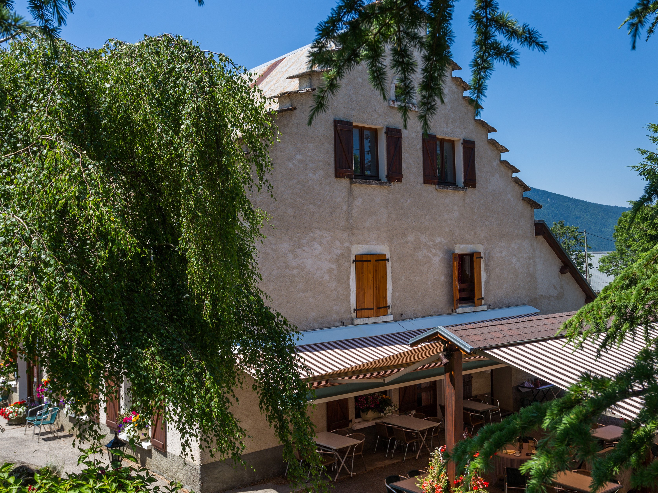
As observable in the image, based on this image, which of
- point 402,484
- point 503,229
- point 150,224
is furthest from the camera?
point 503,229

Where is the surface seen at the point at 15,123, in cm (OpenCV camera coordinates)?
(-356, -141, 681)

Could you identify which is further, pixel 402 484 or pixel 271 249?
pixel 271 249

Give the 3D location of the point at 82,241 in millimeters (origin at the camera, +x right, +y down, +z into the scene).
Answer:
(-2850, -57, 6900)

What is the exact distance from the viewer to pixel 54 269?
597 cm

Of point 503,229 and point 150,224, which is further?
point 503,229

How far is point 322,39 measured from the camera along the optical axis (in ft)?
11.6

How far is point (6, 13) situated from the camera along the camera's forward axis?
2955mm

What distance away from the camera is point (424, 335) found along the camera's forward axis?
879cm

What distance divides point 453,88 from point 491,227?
4.15m

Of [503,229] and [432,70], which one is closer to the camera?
[432,70]

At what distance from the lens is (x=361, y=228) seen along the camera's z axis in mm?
14100

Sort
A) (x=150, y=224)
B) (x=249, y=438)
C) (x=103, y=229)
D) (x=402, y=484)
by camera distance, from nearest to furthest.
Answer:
(x=103, y=229)
(x=150, y=224)
(x=402, y=484)
(x=249, y=438)

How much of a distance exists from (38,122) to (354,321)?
886 centimetres

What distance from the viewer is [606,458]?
104 inches

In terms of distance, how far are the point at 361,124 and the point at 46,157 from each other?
352 inches

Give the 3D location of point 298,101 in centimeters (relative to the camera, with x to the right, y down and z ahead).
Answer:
(-68, -333, 1318)

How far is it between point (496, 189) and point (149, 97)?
1167 cm

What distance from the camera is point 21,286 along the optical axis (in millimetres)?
5817

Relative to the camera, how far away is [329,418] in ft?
43.8

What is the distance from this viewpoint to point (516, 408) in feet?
54.2

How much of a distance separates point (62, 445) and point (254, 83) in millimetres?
11252

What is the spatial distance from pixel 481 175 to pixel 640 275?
1179 cm
